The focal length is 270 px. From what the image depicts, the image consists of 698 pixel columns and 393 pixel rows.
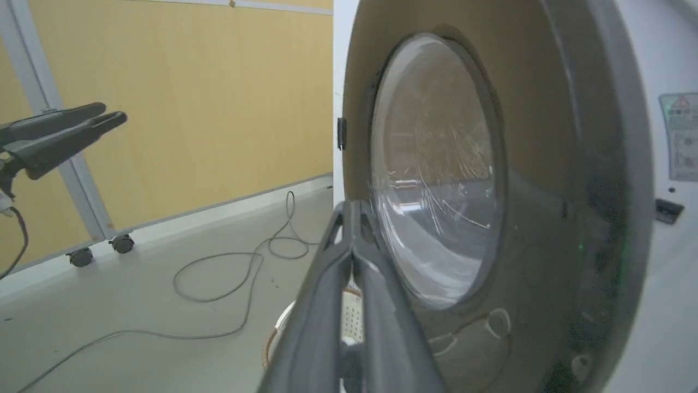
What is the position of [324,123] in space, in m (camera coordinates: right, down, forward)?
(-0.113, -0.346, 1.307)

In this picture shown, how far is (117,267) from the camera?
869 mm

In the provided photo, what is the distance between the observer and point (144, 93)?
83.6cm

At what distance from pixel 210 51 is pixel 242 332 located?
897 millimetres

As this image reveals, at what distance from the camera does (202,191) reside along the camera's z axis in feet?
3.509

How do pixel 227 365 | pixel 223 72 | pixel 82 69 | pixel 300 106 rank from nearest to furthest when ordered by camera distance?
1. pixel 227 365
2. pixel 82 69
3. pixel 223 72
4. pixel 300 106

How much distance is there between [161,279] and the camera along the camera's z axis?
825 mm

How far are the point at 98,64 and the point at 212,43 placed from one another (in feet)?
1.104

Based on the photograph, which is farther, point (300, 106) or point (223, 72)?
point (300, 106)

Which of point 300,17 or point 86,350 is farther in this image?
point 300,17

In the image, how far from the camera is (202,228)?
108.1 centimetres

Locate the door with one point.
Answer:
[545,164]

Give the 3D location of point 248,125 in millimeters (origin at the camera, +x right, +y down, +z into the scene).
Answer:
(-405, -281, 1083)

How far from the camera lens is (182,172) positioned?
0.995 m

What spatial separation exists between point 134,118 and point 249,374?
0.843 metres

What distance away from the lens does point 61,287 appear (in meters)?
0.779

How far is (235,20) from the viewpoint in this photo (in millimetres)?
912

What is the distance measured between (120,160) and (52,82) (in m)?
0.271
